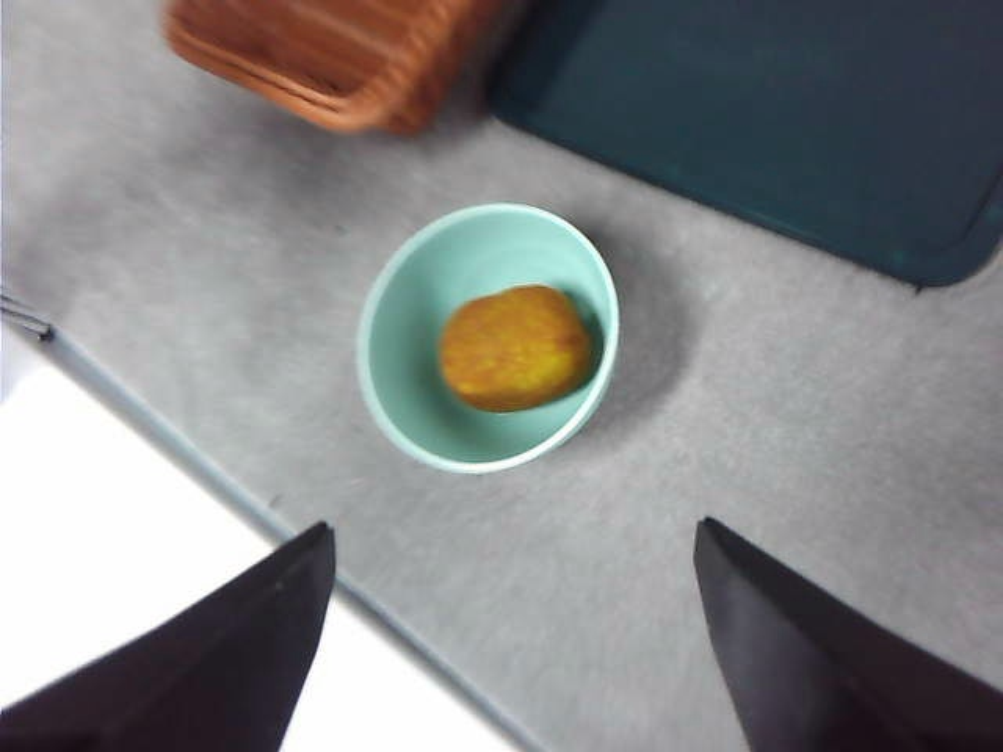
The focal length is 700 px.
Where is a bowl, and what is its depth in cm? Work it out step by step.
Location: (486, 249)
Opposite edges: (488, 206), (488, 470)
Size in pixels = 470 - 206 = 264 px
Actual size ≈ 12.0 cm
Distance from the camera = focal length × actual size / size in pixels = 700 × 12.0 / 264 = 31.8 cm
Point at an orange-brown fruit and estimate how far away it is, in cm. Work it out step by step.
Location: (513, 345)
Opposite edges: (442, 371), (583, 329)
Size in pixels = √((583 - 442)² + (371 - 329)²) = 147 px
Actual size ≈ 6.7 cm
Distance from the camera = focal length × actual size / size in pixels = 700 × 6.7 / 147 = 31.9 cm
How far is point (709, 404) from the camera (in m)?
0.319
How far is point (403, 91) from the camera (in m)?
0.347
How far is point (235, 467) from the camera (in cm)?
39.3
